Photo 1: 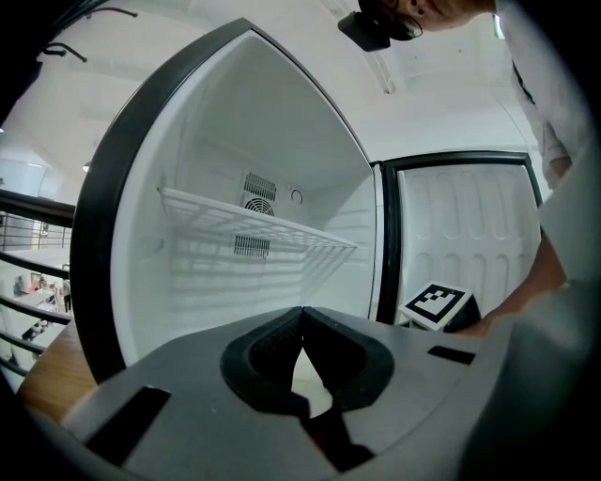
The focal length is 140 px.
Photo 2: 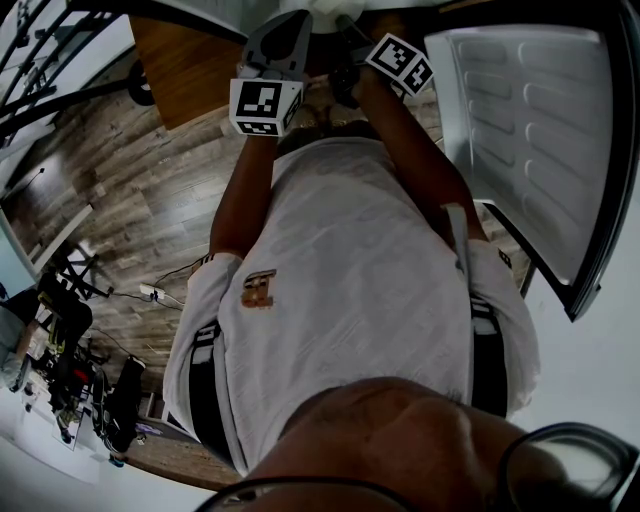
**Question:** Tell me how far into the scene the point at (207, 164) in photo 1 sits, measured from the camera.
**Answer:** 8.8 inches

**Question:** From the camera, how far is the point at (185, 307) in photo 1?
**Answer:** 7.8 inches

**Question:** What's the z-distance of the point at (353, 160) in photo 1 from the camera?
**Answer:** 11.2 inches

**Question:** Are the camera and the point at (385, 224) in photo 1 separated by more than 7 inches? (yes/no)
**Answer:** yes

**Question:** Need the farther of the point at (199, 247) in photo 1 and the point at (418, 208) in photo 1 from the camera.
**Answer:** the point at (418, 208) in photo 1

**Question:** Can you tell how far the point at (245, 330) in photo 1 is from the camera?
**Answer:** 2.6 inches

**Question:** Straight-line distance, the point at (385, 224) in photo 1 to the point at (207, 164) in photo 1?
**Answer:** 15.4 inches

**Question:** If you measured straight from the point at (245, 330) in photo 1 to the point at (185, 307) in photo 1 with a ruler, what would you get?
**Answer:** 9.1 inches

